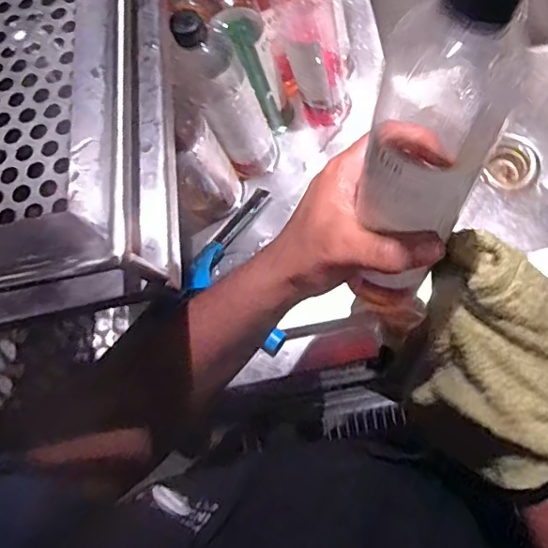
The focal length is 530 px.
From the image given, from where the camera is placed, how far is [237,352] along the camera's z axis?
0.39 meters

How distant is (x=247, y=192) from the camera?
0.71m

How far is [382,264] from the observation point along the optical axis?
0.29m

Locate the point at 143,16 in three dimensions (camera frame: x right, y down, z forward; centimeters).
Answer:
(-7.7, -15.9, 31.1)

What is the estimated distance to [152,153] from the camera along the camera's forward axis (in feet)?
0.94

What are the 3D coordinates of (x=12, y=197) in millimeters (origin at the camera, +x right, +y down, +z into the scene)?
(-133, -47, 307)

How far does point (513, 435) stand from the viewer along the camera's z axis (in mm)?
322

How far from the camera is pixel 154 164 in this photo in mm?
287

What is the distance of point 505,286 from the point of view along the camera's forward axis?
0.30m

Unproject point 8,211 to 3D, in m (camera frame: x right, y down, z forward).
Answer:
(-0.133, -0.039, 0.305)

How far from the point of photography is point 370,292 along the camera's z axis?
0.42 meters

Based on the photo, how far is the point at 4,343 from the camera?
540mm
